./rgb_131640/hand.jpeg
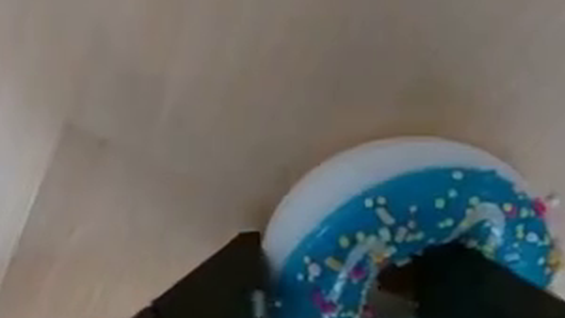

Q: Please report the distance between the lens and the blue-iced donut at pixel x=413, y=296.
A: 98 millimetres.
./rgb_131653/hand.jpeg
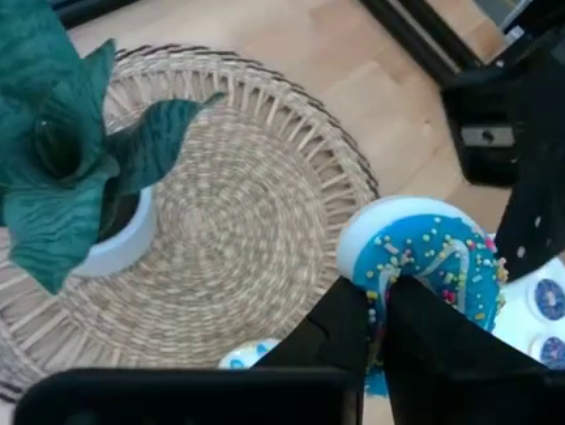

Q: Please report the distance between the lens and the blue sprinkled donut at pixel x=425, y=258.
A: 89 millimetres.
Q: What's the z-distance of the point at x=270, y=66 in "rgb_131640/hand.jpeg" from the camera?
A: 97 millimetres.
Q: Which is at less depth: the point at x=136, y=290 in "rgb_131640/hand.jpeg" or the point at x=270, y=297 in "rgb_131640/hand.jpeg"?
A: The point at x=270, y=297 in "rgb_131640/hand.jpeg".
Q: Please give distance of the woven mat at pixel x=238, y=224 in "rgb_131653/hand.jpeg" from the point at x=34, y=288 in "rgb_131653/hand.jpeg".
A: 170 millimetres.
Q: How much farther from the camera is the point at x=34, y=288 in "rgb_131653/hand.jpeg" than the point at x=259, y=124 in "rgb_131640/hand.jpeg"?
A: 257 millimetres.
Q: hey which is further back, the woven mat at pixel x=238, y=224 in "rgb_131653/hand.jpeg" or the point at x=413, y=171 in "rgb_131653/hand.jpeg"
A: The point at x=413, y=171 in "rgb_131653/hand.jpeg".
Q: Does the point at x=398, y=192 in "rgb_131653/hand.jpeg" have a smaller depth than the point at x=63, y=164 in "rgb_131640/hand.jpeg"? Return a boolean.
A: False
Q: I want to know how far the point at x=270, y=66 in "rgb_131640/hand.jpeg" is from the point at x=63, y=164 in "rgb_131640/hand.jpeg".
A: 41 millimetres.
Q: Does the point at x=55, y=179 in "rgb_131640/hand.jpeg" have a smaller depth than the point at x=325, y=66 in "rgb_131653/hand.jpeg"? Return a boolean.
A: True
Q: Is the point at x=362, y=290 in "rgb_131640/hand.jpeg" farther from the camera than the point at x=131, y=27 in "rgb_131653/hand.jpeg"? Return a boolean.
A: False
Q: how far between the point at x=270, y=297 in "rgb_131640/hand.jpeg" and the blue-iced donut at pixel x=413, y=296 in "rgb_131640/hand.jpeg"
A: 23 millimetres.
